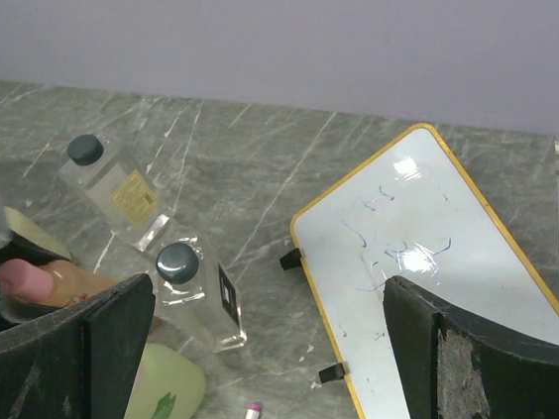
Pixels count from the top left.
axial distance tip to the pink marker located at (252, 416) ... 3.4 cm.
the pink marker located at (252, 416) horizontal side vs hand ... Left.
